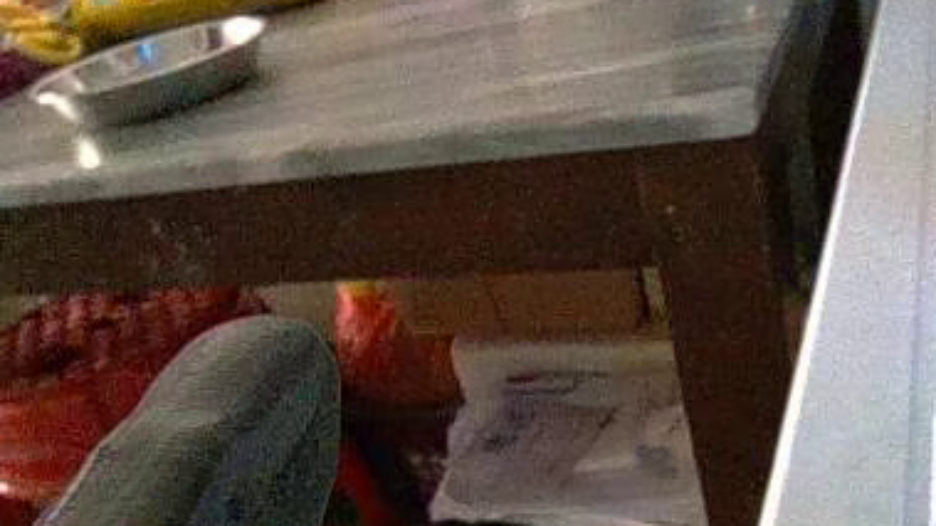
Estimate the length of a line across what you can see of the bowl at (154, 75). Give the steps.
True size: about 13.3 cm
Edge pixels: (50, 108), (258, 44)
Size in pixels = sqrt((258 - 50)^2 + (108 - 44)^2) = 218 px
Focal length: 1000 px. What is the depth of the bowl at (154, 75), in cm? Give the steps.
Distance = focal length * true size / size in pixels = 1000 * 13.3 / 218 = 61.0 cm
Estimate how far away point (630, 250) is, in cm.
50.1
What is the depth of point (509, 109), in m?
0.47
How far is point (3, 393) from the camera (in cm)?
89.4
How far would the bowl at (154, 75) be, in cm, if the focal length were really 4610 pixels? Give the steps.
Distance = focal length * true size / size in pixels = 4610 * 13.3 / 218 = 281.3 cm
